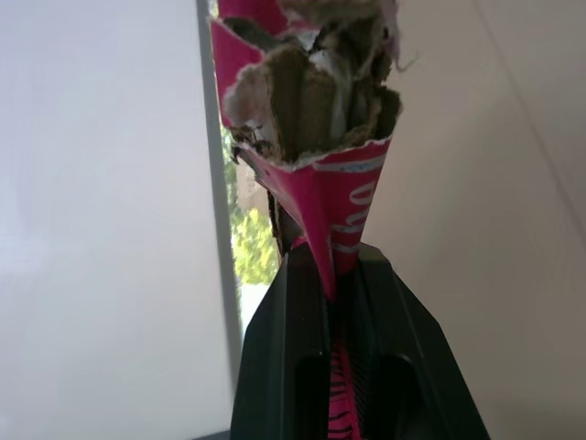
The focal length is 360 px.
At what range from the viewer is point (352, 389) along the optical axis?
2.86 inches

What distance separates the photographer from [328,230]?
0.212 feet

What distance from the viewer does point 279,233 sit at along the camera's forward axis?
0.288ft

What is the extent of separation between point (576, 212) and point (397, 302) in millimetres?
223

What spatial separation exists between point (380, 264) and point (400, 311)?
0.012m

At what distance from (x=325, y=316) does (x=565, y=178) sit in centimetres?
23.8

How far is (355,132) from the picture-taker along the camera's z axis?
61mm

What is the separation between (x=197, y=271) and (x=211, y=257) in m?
0.038

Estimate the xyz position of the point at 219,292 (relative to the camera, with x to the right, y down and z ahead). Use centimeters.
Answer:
(-13.8, 13.4, 67.6)

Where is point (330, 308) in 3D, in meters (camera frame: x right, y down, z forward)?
(0.007, 0.018, 0.073)

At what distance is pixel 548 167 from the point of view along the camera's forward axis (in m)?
0.235

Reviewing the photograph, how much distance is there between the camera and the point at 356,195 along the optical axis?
6.3cm

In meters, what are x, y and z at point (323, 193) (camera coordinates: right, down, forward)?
(0.005, -0.005, 0.062)

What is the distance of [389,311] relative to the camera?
0.211ft

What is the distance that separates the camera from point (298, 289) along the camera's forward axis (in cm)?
6.8

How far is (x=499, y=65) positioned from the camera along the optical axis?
0.264 m
